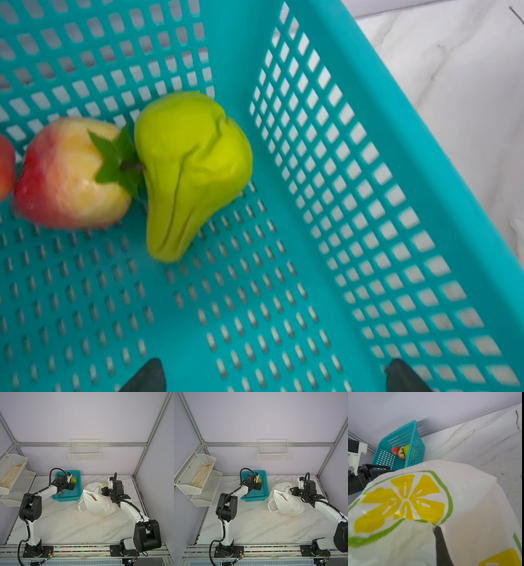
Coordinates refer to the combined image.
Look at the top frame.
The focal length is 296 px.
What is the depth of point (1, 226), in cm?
18.0
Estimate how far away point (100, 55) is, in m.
0.164
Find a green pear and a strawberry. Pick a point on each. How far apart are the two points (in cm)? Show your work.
Green pear: pixel (192, 168), depth ≈ 15.8 cm
Strawberry: pixel (70, 177), depth ≈ 14.9 cm
Difference in the image plane ≈ 5.9 cm
Depth difference = 15.8 − 14.9 = 0.9 cm
Total distance = √(difference in the image plane² + depth difference²) = √(5.9² + 0.9²) = 6.0 cm
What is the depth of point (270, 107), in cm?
19.1
